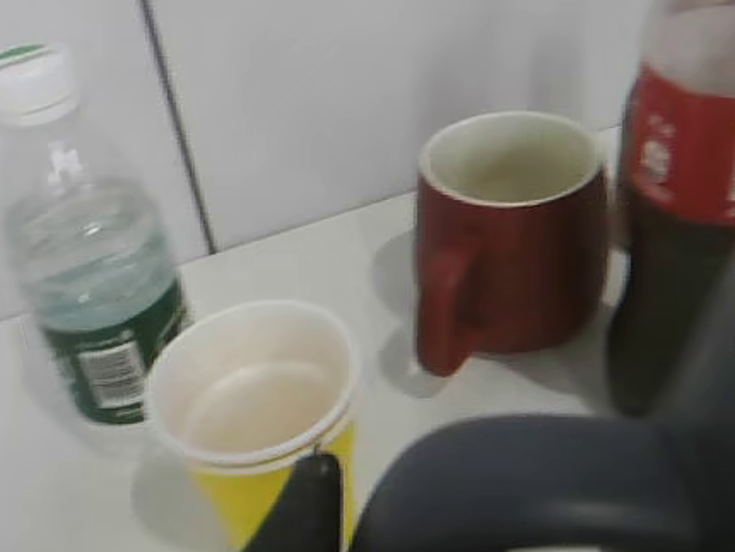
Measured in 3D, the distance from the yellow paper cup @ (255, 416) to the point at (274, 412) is 0.7 cm.
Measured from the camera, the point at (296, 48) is 42.7 cm away.
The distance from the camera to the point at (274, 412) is 30.2 cm.
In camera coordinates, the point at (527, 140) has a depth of 38.9 cm.
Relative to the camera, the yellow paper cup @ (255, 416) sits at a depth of 30.1 cm.
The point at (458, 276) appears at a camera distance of 33.7 cm.
